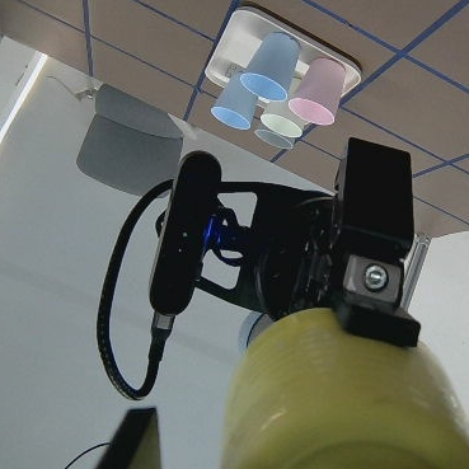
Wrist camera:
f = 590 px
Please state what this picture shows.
The picture shows black robotic hardware with a cable and a large yellow rounded object in the foreground, with pastel cups on a pale tray behind them.
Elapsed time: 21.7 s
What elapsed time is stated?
The stated elapsed time is 21.7 s.
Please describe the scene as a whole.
A black mechanical assembly with a cabled device occupies the centre of the view, above a large yellow rounded object. Behind it, blue, pink and pale cups are gathered on a light-coloured tray resting on a brownish surface marked with blue lines. A grey chair and a pale surface are also visible in the background.
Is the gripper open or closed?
It cannot be determined clearly.
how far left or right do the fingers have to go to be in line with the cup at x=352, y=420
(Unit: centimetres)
Right 0.4 centimetres
